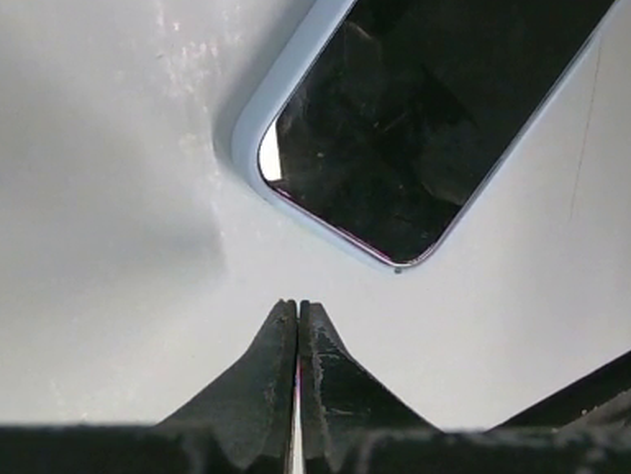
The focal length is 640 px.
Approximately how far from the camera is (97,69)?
13.3 cm

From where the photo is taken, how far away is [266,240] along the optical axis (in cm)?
17.4

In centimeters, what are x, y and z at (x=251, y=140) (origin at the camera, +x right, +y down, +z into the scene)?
(-1.5, -2.3, 14.9)

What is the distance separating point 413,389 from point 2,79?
17.2 centimetres

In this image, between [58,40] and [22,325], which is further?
[22,325]

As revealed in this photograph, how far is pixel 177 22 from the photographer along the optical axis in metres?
0.137

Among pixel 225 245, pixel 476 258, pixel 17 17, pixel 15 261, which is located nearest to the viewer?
pixel 17 17

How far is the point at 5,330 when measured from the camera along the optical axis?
0.488ft

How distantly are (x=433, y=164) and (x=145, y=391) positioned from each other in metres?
0.101

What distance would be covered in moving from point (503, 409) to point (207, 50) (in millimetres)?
204

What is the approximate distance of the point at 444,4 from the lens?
0.155m

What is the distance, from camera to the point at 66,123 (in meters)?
0.135

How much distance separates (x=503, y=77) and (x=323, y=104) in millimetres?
56

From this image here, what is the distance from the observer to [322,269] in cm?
18.8

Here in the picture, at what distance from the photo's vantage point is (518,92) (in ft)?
0.590

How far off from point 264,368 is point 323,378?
0.010 m

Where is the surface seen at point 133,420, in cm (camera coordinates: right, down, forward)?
(-5.1, 5.1, 17.9)

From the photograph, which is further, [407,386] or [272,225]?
[407,386]

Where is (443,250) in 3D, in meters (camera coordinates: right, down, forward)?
(0.042, 0.004, 0.210)

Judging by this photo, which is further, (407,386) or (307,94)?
(407,386)

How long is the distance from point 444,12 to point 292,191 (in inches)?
2.24

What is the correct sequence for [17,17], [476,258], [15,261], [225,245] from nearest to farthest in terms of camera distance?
[17,17], [15,261], [225,245], [476,258]

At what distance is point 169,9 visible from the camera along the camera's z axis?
135 mm
